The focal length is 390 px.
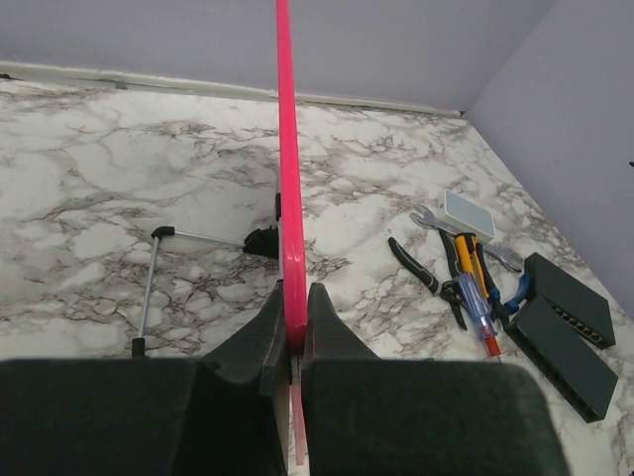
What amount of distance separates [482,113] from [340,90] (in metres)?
0.422

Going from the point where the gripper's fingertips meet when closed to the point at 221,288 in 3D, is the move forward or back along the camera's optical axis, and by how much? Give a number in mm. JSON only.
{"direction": "forward", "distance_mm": 270}

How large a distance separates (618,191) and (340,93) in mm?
582

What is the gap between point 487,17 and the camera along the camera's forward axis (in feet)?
2.509

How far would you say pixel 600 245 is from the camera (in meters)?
0.789

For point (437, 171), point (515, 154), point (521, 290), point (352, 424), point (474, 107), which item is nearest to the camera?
point (352, 424)

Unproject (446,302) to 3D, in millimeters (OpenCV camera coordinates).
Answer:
(178, 85, 548)

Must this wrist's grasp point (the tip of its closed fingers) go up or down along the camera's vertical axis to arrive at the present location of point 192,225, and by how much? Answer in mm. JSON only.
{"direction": "up", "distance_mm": 39}

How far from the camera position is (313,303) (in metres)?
0.119

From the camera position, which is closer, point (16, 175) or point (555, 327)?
point (16, 175)

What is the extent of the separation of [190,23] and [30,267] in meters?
0.393

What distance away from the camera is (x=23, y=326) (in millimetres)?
323

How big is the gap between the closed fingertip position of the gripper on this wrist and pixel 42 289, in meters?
0.314

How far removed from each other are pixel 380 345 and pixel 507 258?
1.113 feet

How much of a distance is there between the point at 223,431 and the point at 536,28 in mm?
1055

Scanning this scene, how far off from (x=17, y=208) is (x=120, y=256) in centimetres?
10.7

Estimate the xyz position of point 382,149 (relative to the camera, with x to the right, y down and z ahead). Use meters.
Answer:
(0.116, -0.173, 0.719)

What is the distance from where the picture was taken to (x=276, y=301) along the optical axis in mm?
120

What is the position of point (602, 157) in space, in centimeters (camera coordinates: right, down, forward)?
(56.7, -17.2, 77.0)

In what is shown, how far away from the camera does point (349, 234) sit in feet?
1.802

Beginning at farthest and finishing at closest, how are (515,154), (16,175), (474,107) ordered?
1. (474,107)
2. (515,154)
3. (16,175)

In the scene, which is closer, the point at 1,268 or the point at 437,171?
the point at 1,268

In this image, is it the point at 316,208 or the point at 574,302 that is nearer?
the point at 316,208

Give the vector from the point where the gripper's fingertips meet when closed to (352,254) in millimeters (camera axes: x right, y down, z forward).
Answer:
(50, -3, 380)

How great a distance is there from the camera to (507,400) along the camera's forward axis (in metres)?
0.032

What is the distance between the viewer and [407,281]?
542mm

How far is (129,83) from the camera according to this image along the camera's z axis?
1.822ft
